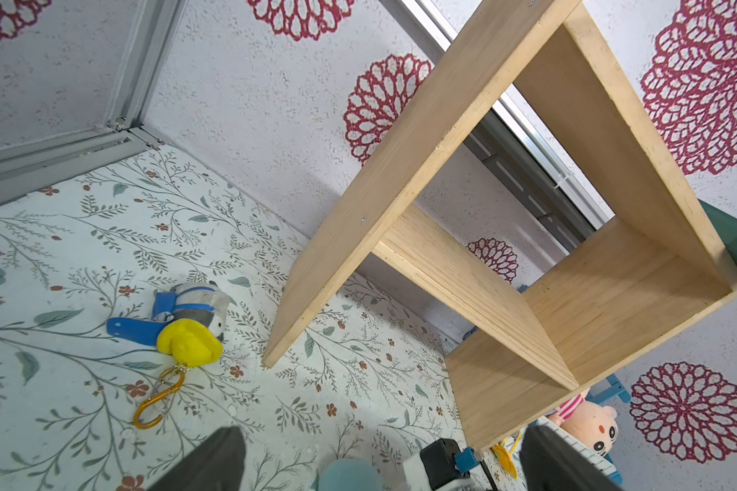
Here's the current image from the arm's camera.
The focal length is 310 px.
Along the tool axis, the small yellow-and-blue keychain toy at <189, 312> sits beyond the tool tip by 19.6 centimetres.
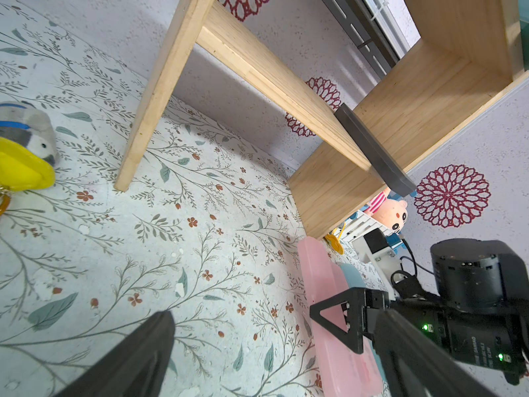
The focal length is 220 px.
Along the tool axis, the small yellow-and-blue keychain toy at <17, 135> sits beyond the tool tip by 14.4 centimetres.
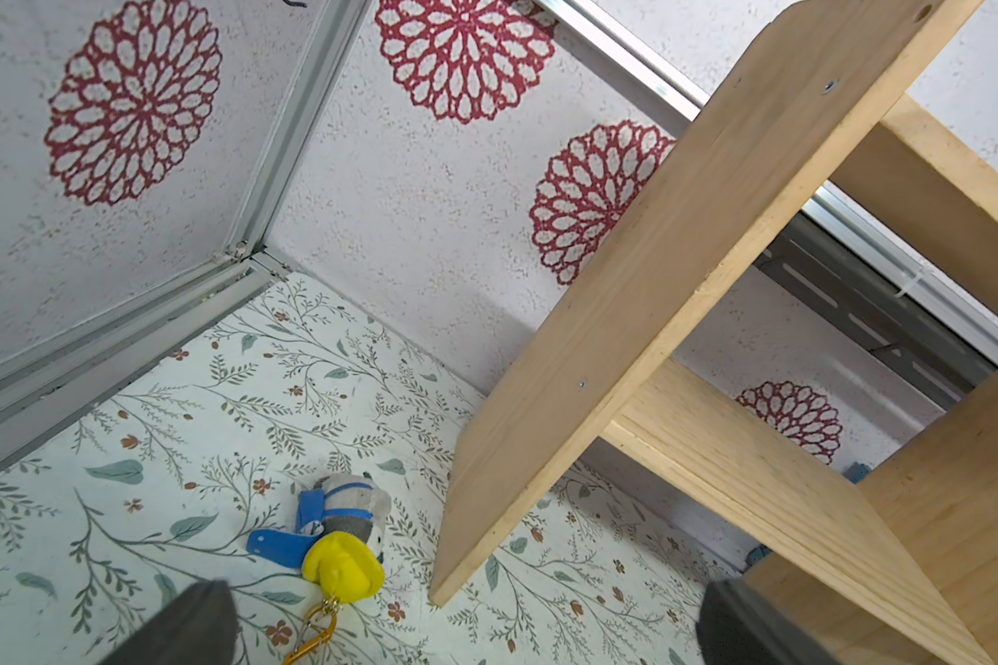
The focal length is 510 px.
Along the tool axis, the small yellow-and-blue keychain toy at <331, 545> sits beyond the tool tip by 19.1 centimetres.
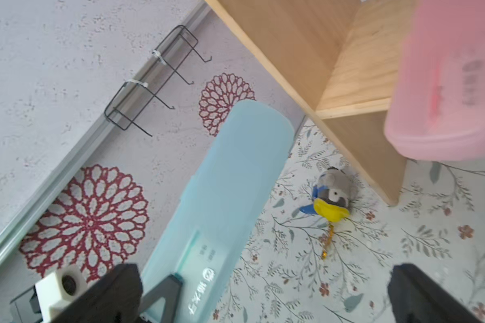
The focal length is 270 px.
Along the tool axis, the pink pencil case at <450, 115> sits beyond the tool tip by 9.8 centimetres.
